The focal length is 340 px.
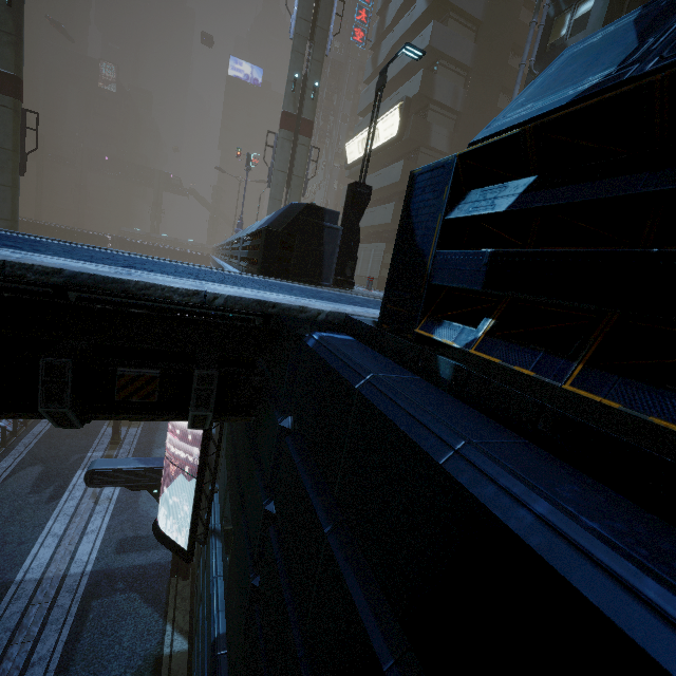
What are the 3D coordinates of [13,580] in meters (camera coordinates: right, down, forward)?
(-11.38, 8.49, 11.84)

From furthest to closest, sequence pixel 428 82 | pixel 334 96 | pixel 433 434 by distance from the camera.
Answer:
1. pixel 334 96
2. pixel 428 82
3. pixel 433 434

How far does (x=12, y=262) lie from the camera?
2246mm

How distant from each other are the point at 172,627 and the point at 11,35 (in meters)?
27.6

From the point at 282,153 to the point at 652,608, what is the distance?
2565cm

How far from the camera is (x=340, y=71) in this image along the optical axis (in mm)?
48469

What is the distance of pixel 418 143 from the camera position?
25016 millimetres

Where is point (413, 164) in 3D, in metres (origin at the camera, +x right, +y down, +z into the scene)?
(5.58, -12.84, 24.97)

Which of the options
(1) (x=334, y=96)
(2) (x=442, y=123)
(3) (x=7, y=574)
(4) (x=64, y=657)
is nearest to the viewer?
(4) (x=64, y=657)

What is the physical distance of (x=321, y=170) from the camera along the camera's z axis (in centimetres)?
5253

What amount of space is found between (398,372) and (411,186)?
1347 millimetres

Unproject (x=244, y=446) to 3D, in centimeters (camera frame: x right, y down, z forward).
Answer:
(-140, 162, 507)

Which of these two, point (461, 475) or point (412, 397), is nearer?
point (461, 475)

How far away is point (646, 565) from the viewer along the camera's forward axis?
77 cm

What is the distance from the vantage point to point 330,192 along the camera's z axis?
1980 inches

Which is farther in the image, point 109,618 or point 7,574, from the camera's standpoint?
point 7,574

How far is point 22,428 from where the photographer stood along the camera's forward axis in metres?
20.3

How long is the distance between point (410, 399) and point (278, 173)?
79.7 ft

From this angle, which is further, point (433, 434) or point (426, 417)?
point (426, 417)

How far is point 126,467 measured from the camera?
11297 millimetres

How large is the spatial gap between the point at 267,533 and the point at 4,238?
480cm

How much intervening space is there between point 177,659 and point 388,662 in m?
13.6

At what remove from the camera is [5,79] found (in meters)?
17.1
